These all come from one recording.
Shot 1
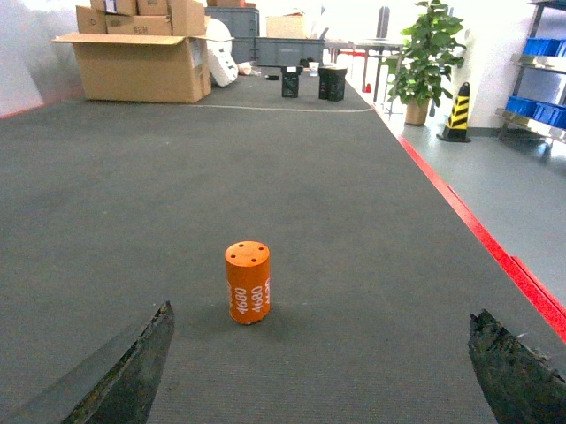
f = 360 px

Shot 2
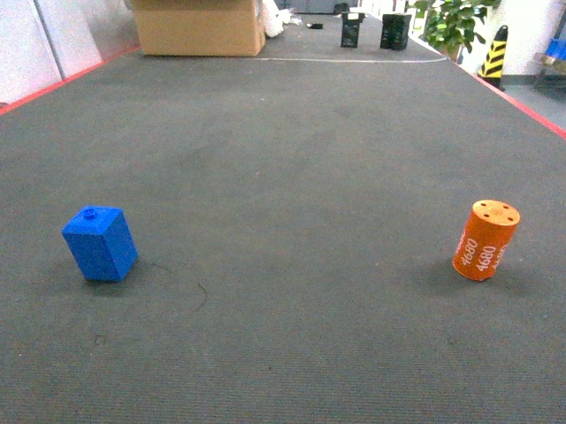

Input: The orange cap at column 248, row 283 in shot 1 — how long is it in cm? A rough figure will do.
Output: 9 cm
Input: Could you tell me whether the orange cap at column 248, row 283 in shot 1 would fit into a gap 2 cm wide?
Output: Nope
